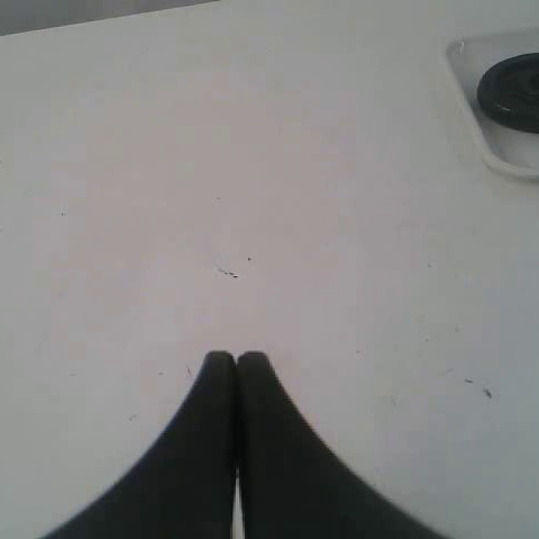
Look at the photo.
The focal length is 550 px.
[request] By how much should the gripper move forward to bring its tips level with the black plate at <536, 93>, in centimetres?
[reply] 30.5 cm ahead.
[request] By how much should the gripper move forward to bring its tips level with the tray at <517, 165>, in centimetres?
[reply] 25.5 cm ahead.
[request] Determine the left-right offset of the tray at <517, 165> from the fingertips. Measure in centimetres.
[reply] It comes to 18.5 cm right.
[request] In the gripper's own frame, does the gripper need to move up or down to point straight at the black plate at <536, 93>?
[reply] The gripper should go up.
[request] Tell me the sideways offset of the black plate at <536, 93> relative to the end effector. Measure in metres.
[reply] Maybe 0.215 m right.
